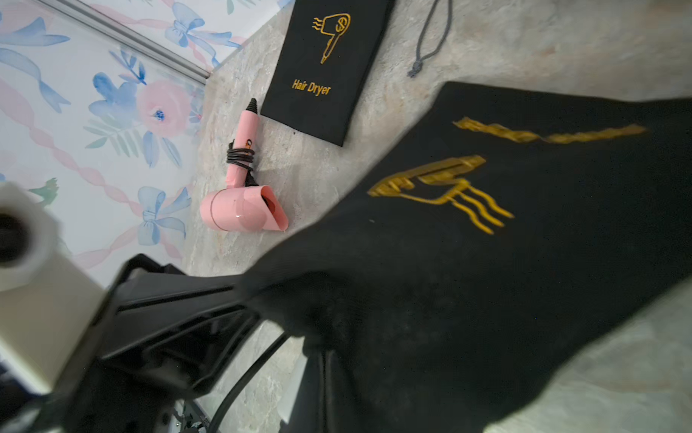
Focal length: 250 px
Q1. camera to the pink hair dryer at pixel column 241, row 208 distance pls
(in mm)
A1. About 371mm

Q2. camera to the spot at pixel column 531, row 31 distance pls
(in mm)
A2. About 230mm

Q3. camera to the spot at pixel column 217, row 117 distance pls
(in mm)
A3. About 623mm

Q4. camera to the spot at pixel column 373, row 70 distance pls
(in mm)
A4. About 328mm

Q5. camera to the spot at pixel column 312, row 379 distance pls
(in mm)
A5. About 76mm

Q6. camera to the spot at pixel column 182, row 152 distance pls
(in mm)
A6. About 714mm

